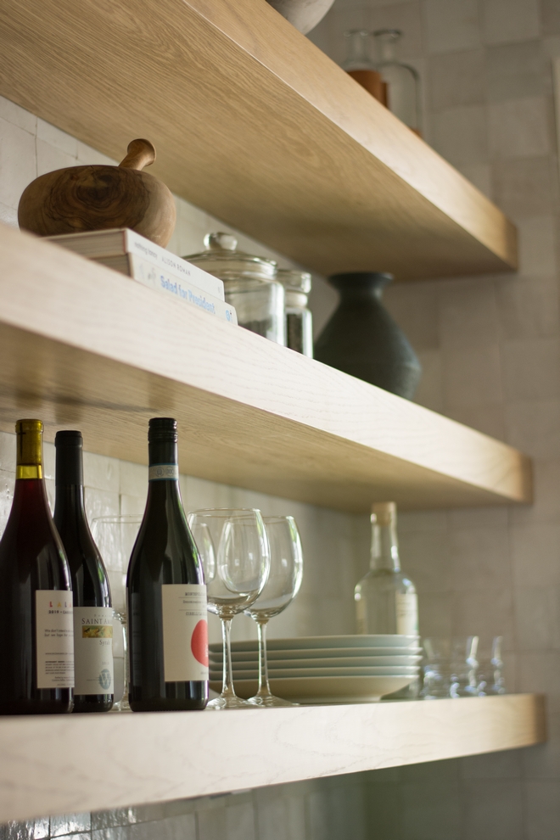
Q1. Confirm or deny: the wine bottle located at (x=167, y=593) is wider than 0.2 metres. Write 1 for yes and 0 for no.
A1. 0

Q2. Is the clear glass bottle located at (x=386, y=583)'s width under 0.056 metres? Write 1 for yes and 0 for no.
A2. 0

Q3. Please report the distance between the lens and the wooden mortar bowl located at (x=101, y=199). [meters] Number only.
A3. 1.65

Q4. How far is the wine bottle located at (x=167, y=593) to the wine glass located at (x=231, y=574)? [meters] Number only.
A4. 0.15

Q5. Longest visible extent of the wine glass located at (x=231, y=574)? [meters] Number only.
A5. 0.22

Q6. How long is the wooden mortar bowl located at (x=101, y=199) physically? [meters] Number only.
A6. 0.15

